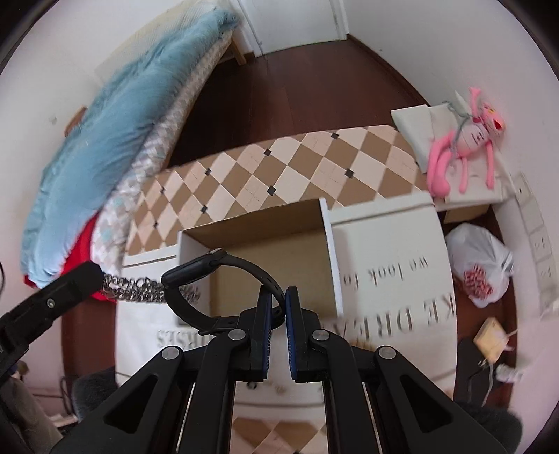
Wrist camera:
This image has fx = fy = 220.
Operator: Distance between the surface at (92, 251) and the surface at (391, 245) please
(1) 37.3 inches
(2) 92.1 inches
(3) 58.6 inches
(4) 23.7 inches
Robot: (4) 23.7 inches
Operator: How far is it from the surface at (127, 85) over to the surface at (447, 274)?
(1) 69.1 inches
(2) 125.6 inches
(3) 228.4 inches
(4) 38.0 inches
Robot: (4) 38.0 inches
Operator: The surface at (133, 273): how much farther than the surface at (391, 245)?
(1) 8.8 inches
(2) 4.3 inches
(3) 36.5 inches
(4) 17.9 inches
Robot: (2) 4.3 inches
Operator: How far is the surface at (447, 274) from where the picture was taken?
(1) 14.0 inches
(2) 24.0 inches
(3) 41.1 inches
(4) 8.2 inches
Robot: (4) 8.2 inches
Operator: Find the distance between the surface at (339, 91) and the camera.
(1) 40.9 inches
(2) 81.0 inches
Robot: (1) 40.9 inches
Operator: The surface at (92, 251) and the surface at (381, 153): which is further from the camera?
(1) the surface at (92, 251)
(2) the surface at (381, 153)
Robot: (1) the surface at (92, 251)
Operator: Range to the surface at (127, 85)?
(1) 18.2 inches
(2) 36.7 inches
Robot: (1) 18.2 inches
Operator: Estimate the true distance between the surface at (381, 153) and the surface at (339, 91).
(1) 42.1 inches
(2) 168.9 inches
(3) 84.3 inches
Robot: (1) 42.1 inches
